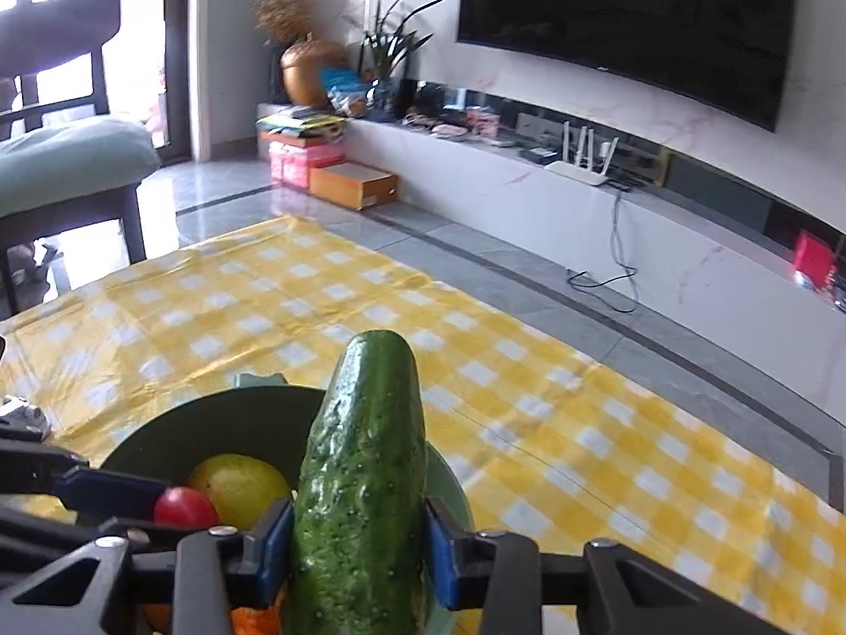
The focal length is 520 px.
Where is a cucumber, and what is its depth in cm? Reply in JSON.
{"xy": [356, 580], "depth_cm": 10.9}
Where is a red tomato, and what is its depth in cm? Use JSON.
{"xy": [188, 508], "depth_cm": 19.4}
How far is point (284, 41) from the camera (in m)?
2.123
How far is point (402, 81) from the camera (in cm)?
201.2
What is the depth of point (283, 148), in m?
2.107
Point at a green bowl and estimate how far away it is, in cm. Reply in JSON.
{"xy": [264, 421], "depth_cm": 31.7}
